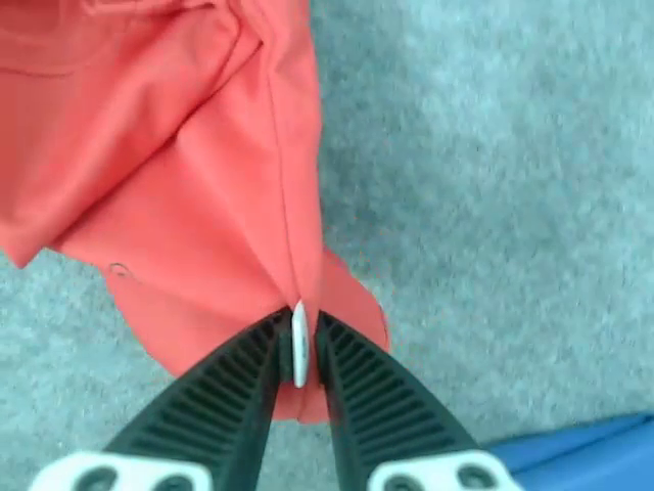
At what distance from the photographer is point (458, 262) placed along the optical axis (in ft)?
0.867

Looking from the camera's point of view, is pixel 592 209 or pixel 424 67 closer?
pixel 424 67

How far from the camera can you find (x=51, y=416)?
0.243m

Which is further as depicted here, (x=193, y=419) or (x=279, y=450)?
(x=279, y=450)

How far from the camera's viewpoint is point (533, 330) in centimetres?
28.3

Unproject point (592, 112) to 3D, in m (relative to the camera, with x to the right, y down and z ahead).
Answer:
(0.142, -0.075, 0.258)

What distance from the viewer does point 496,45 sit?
0.241m

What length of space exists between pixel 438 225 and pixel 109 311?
0.592 feet

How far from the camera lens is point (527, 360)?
0.939 ft

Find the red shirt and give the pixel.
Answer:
(184,153)

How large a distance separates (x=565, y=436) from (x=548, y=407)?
2.1 cm

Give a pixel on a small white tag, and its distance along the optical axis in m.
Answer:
(298,348), 0.125 m

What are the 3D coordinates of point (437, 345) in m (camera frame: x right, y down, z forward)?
(0.060, 0.059, 0.273)

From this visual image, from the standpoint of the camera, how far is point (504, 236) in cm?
26.6

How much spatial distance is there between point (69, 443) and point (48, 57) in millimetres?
193

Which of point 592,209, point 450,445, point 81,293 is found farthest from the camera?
point 592,209

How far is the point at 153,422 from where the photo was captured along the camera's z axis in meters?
0.085

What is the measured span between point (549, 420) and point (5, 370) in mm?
316

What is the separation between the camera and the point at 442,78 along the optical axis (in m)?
0.240
